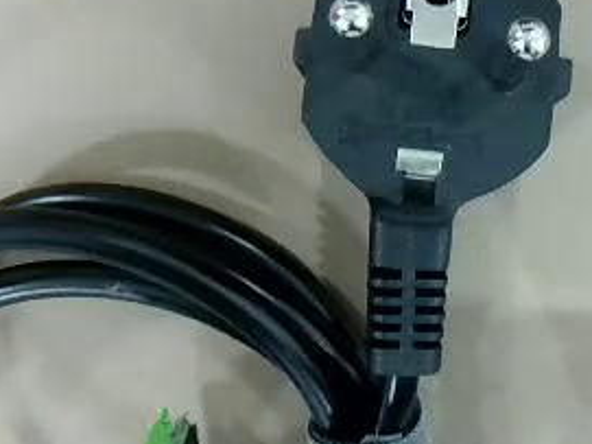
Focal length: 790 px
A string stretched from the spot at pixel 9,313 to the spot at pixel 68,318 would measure 1.3 centimeters.
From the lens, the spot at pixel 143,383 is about 15.6 centimeters away.
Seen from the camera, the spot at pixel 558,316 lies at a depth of 14.3 centimeters.
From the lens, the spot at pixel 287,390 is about 15.3 centimeters away.
